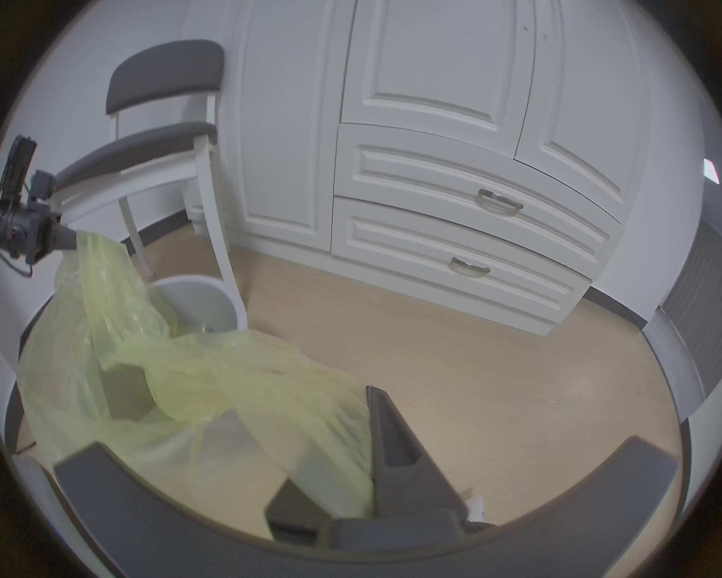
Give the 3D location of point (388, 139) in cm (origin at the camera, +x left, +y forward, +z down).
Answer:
(-6.1, 36.4, -33.2)

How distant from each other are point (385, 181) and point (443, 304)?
0.398 m

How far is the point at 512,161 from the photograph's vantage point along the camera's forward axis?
30.3cm

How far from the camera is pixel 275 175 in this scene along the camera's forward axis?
0.497 m

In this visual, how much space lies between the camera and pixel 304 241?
1.987 feet

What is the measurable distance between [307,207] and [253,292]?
0.968ft

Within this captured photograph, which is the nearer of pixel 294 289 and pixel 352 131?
pixel 352 131

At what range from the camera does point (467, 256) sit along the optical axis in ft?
1.533

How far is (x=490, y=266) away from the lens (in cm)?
45.8

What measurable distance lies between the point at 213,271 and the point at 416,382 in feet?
2.358

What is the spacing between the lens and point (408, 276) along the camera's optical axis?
1.855 ft

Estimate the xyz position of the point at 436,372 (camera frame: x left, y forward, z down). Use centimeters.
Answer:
(-17.3, 41.0, 18.9)

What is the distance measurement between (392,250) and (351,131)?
1.042 feet

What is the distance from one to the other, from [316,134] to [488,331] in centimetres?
72.8

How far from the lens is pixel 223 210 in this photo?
2.076 ft

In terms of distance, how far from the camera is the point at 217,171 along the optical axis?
1.733 feet

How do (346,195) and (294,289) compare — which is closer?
(346,195)

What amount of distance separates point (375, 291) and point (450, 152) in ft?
1.400

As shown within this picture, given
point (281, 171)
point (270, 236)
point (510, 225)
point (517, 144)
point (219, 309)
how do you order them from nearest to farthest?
1. point (219, 309)
2. point (517, 144)
3. point (510, 225)
4. point (281, 171)
5. point (270, 236)

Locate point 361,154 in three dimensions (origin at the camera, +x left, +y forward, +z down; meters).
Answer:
(-0.001, 0.402, -0.315)

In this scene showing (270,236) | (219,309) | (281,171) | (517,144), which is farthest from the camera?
(270,236)

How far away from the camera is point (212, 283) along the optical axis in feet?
0.670
